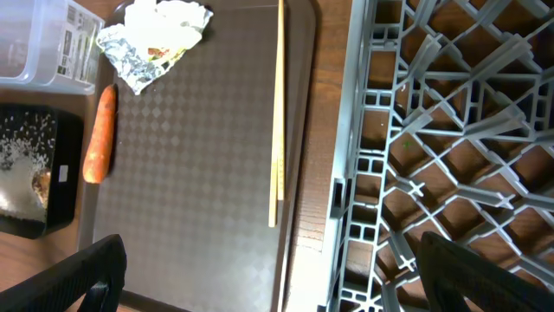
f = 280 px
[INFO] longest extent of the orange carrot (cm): 13.1
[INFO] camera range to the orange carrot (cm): 37.1
